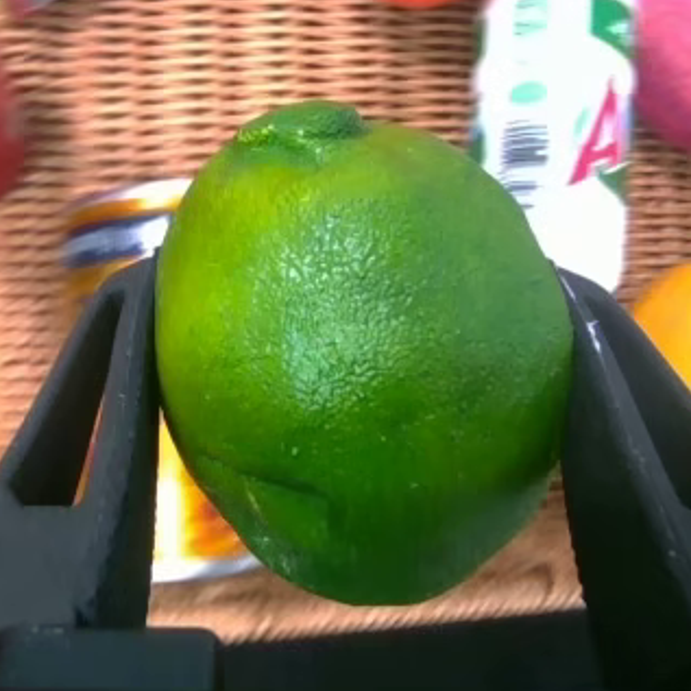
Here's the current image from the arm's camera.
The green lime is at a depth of 8.9cm.
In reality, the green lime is 7.2cm wide.
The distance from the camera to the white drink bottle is 21.0cm.
